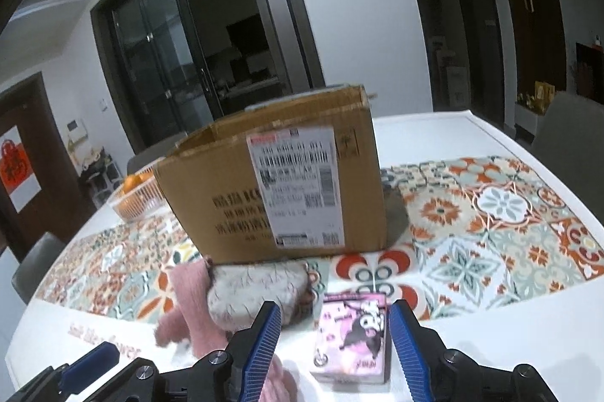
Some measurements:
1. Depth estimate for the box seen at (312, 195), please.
About 9.2 inches.
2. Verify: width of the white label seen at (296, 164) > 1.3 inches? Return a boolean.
true
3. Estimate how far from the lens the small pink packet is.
I'd say 7.3 inches.
